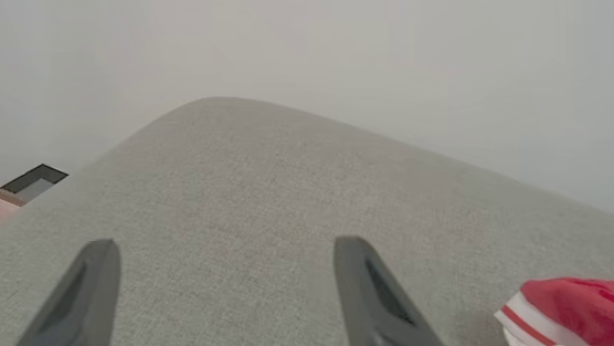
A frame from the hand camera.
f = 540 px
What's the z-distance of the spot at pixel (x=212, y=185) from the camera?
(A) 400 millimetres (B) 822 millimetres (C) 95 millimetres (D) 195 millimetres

(A) 400 millimetres

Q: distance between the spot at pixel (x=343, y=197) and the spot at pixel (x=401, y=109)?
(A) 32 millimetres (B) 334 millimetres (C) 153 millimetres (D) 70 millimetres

(B) 334 millimetres

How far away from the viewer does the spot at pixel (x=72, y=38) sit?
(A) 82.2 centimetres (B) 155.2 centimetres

(A) 82.2 centimetres

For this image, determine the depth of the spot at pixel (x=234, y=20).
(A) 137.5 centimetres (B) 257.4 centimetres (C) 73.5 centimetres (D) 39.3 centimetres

(C) 73.5 centimetres

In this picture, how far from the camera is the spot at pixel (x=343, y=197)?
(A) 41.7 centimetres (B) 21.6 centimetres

(A) 41.7 centimetres

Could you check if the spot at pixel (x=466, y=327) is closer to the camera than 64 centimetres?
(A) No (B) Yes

(B) Yes

